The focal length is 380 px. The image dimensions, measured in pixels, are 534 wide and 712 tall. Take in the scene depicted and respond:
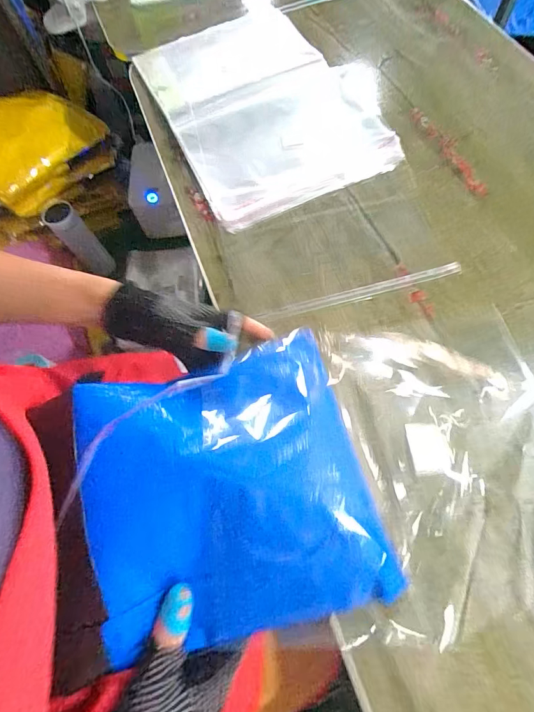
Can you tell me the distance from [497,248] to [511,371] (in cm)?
15.4

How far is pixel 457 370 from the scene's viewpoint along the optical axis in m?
0.40

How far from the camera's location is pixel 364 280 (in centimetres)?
43.7

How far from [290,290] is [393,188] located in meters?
0.20

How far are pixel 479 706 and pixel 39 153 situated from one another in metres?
0.98

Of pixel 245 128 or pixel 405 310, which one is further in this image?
pixel 245 128

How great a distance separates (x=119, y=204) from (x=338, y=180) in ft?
2.21

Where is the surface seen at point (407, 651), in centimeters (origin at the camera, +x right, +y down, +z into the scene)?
(11.0, 22.4, 33.9)

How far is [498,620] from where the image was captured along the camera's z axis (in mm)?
339

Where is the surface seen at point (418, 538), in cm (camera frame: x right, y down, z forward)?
(13.0, 15.0, 35.7)

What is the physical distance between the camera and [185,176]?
1.600 ft

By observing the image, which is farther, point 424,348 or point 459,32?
point 459,32

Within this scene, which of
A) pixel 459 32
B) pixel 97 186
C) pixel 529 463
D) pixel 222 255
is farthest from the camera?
pixel 97 186

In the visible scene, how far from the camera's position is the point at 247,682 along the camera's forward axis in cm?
39.9

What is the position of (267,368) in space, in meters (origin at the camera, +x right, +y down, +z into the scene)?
(0.000, 0.007, 0.347)

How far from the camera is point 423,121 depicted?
0.51 metres

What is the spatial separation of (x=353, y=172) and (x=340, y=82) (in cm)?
15.9

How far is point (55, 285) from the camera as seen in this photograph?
1.120ft

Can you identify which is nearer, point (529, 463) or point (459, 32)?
point (529, 463)

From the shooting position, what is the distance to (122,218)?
38.40 inches

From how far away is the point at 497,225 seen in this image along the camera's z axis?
0.45 meters

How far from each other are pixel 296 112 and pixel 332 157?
3.54 inches

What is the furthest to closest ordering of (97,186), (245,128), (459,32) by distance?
(97,186), (459,32), (245,128)
